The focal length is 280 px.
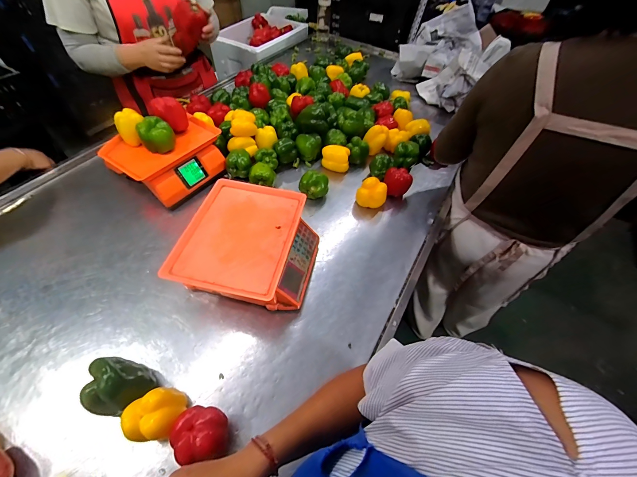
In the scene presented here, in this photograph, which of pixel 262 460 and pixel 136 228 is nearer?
pixel 262 460

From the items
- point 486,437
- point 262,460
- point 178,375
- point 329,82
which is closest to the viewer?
point 486,437

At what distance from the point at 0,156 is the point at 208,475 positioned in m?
0.96

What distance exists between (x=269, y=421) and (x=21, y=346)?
1.749 feet

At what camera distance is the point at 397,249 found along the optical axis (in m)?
0.77

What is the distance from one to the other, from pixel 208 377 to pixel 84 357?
260 millimetres

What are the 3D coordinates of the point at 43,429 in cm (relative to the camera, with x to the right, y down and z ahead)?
(-49.0, 34.1, 49.3)

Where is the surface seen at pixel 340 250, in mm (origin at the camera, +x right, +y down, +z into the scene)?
(61, 32, 758)

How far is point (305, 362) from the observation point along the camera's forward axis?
1.916 ft

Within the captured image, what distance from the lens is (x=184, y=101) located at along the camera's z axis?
108.4cm

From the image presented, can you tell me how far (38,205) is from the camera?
2.578 ft

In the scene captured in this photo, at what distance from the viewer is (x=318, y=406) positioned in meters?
0.34

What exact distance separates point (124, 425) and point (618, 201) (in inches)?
39.04

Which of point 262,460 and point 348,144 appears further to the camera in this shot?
point 348,144

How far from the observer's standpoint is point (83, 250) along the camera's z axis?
709 millimetres

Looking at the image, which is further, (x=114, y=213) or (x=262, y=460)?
(x=114, y=213)

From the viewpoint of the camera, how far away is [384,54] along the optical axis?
59.79 inches

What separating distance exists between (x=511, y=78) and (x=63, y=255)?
1103mm

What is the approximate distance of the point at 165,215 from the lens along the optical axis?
80.2 cm

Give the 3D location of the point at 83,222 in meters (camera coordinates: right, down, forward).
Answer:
(-0.651, -0.045, 0.767)

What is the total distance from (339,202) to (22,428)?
85.5 cm

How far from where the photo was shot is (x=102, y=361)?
0.47 meters

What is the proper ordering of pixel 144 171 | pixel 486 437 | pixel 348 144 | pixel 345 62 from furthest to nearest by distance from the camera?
pixel 345 62, pixel 348 144, pixel 144 171, pixel 486 437
